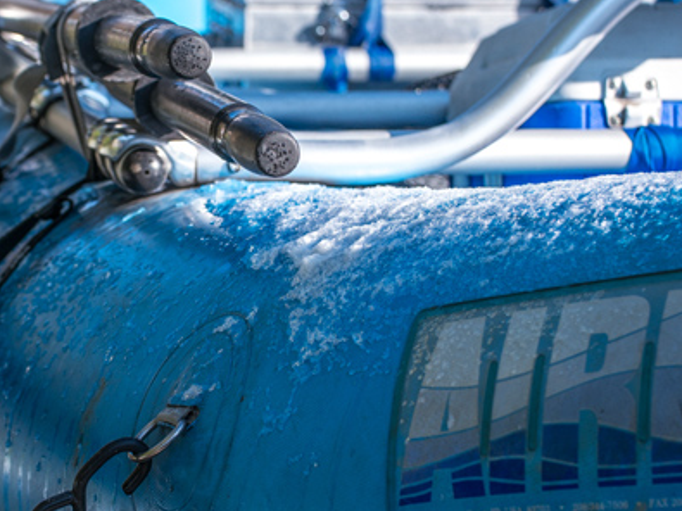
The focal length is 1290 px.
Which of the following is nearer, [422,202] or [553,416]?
[553,416]

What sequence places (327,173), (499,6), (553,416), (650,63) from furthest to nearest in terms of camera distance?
1. (499,6)
2. (650,63)
3. (327,173)
4. (553,416)

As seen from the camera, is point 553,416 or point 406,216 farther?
point 406,216

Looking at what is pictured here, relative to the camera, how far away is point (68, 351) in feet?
4.54

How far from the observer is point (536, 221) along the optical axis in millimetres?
1101

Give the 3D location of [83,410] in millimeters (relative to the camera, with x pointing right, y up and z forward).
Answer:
(-260, -157, 1298)

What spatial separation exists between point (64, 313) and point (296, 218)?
0.31m

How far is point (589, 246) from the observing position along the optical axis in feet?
3.42

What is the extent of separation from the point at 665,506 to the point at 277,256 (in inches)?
18.0

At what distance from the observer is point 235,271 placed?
127 cm

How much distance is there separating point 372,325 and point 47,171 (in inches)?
34.0

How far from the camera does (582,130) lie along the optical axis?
1658 mm

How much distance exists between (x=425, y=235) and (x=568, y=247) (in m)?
0.15

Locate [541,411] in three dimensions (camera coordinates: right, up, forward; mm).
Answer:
(150, -117, 986)

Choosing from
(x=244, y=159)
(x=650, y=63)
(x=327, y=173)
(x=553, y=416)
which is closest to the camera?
(x=553, y=416)

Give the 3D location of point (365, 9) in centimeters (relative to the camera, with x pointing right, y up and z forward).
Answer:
(5, 51, 270)

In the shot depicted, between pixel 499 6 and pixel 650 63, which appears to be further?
pixel 499 6

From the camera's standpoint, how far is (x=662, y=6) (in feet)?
6.29

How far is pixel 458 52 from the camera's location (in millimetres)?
2435

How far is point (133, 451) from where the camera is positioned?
1.14m

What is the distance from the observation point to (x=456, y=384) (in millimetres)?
1033

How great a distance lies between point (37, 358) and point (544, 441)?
0.67m

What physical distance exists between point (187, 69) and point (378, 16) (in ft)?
4.89
